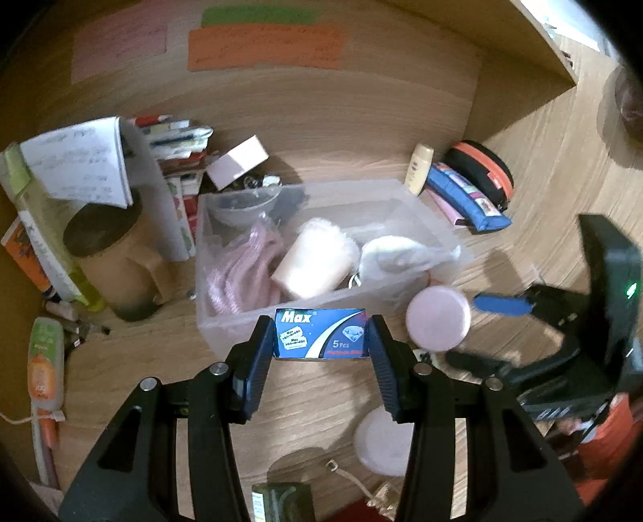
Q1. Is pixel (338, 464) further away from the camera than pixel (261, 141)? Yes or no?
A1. no

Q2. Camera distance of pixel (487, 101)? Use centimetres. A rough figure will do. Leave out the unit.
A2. 34

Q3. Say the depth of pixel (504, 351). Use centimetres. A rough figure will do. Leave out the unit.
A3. 22

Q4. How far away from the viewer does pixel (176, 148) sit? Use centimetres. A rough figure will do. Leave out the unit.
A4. 19

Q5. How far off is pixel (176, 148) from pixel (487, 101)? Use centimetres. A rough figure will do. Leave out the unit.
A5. 55

